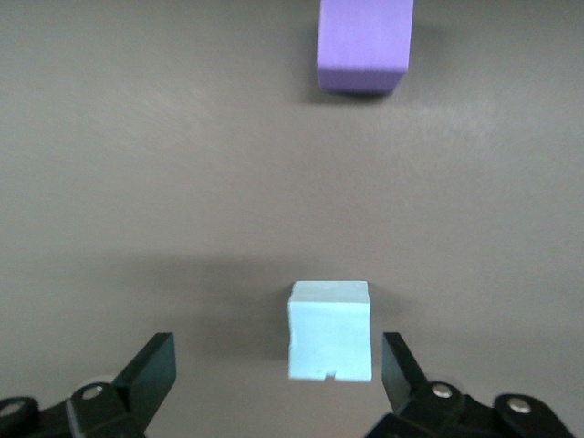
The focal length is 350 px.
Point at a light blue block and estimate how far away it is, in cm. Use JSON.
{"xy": [329, 312], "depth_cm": 25.2}
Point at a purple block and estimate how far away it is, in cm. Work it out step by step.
Position in the image: (363, 34)
Opposite edges: (318, 46), (409, 46)
Size in pixels = 409 - 318 = 91 px
Real size ≈ 6.2 cm
Distance from the camera = focal length · real size / size in pixels = 350 · 6.2 / 91 = 23.8 cm
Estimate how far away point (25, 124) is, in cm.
33.5
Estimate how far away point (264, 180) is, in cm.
31.6
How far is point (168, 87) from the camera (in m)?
0.32
